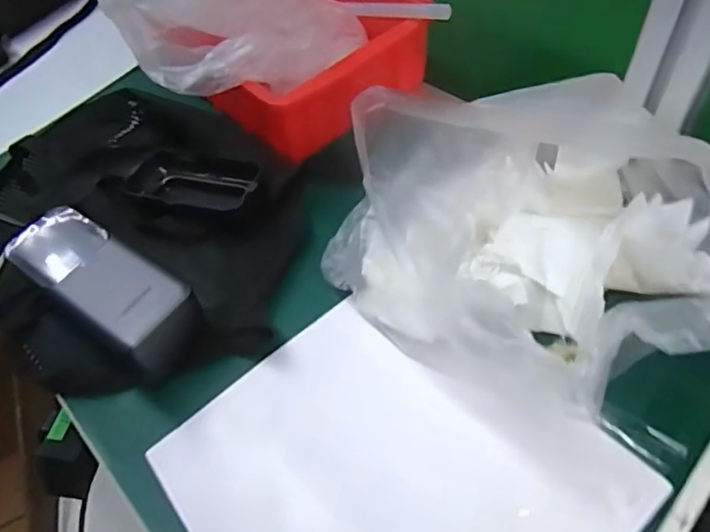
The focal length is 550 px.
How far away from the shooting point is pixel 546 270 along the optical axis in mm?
328

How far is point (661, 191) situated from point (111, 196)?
372mm

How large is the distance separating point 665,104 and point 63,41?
615mm

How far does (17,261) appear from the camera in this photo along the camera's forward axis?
13.41 inches

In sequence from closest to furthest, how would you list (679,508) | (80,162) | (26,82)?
1. (679,508)
2. (80,162)
3. (26,82)

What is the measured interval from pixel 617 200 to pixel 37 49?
616mm

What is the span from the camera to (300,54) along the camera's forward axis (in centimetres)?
42.7

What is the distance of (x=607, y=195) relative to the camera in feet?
1.035

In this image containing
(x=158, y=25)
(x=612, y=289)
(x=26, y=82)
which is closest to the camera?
(x=612, y=289)

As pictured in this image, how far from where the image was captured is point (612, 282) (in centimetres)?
31.8

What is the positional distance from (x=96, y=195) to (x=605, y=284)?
1.171 ft

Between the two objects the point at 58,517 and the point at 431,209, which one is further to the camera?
the point at 58,517

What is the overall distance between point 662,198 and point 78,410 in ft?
1.189

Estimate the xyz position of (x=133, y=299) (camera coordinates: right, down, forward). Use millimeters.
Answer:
(-129, 19, 319)

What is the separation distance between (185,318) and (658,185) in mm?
277

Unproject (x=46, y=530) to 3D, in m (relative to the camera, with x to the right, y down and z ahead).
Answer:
(-0.361, 0.306, 0.665)

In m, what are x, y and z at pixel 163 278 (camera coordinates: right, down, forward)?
(-0.114, 0.006, 0.326)

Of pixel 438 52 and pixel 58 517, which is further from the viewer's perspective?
pixel 438 52

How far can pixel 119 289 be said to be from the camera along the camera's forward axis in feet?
1.049

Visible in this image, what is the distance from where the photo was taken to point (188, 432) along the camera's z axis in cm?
32.8

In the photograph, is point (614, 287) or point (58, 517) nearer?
point (614, 287)

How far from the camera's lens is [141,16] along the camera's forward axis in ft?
1.172

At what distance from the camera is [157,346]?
32.6 centimetres
